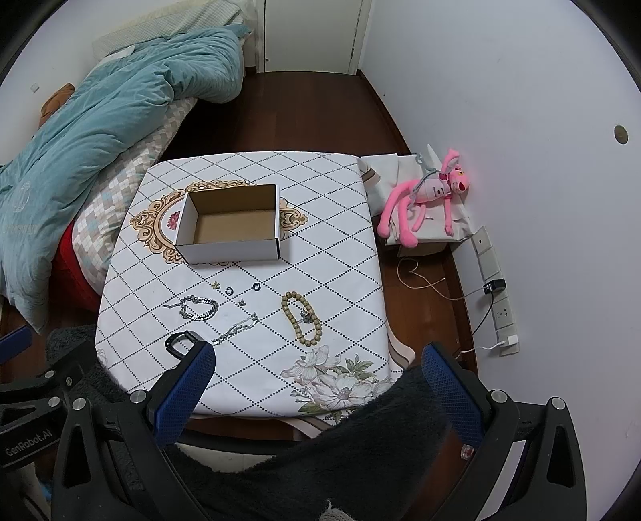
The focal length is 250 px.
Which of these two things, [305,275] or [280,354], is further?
[305,275]

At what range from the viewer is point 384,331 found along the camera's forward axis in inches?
15.85

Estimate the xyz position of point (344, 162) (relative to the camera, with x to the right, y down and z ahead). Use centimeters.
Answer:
(6.4, -27.1, 56.6)

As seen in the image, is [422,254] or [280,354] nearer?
[280,354]

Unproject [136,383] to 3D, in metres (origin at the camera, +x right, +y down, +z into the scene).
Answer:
(-0.322, 0.197, 0.316)

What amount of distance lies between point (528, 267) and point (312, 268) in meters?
0.615

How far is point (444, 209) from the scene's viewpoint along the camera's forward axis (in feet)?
2.750

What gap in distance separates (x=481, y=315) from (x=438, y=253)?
1.165ft

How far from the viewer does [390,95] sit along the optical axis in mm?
1280

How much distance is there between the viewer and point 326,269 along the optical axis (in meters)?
0.442

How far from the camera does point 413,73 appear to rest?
3.048ft

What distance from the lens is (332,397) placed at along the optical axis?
35.1 centimetres

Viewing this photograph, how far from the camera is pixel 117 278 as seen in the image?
15.29 inches

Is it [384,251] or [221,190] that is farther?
[384,251]

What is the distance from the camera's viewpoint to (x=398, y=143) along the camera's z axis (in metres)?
1.304

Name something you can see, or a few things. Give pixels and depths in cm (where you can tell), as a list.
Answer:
- empty open cardboard box [230, 224]: 46.0 cm
- thick silver chain bracelet [198, 307]
- wooden bead bracelet [301, 318]
- black wristband [180, 342]: 36.0 cm
- pink plush toy [429, 196]: 82.6 cm
- thin silver chain [236, 330]

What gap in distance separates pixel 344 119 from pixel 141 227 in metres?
1.431

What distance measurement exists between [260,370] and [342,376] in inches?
5.11
